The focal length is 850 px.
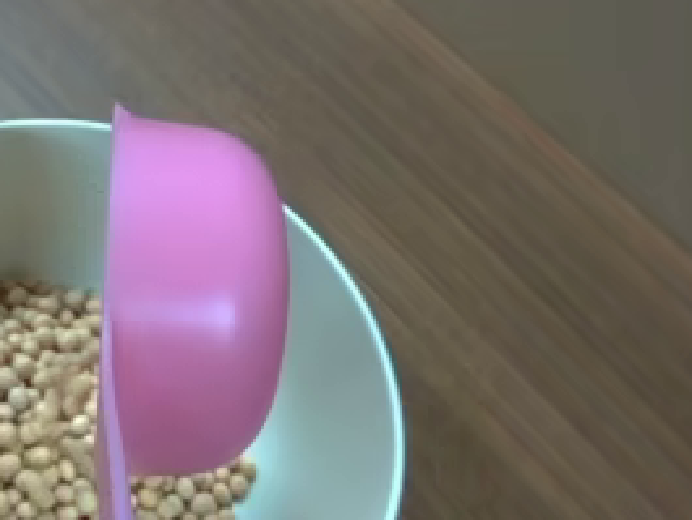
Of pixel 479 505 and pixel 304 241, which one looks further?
pixel 479 505

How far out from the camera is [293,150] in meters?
0.418

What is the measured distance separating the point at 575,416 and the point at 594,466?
0.022m

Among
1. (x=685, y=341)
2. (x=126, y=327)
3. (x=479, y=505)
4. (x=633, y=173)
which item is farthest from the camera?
(x=633, y=173)

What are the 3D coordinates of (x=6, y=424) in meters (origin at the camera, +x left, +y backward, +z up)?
(0.095, -0.224, -0.046)

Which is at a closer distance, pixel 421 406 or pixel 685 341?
pixel 421 406

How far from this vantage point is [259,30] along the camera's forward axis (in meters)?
0.461

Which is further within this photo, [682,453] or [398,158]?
[398,158]

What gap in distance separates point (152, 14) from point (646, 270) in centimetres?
27.8

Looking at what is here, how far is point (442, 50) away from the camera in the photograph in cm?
50.5

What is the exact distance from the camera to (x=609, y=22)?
0.449 m

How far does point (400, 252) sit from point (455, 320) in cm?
3.9

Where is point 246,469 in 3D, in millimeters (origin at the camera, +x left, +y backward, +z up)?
(31, -265, -66)

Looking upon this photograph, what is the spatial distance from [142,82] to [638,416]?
0.270m

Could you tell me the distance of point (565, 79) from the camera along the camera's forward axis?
0.476 metres

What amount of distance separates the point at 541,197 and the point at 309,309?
0.240 metres

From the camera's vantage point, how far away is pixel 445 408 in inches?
14.37

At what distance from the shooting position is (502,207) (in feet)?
1.465

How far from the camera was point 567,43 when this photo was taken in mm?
466

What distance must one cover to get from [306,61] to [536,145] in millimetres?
129

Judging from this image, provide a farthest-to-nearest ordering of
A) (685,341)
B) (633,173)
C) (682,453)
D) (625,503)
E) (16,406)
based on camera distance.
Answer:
1. (633,173)
2. (685,341)
3. (682,453)
4. (625,503)
5. (16,406)

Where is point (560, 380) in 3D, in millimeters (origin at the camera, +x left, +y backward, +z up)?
(-89, -396, -52)

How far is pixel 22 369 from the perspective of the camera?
0.781 feet
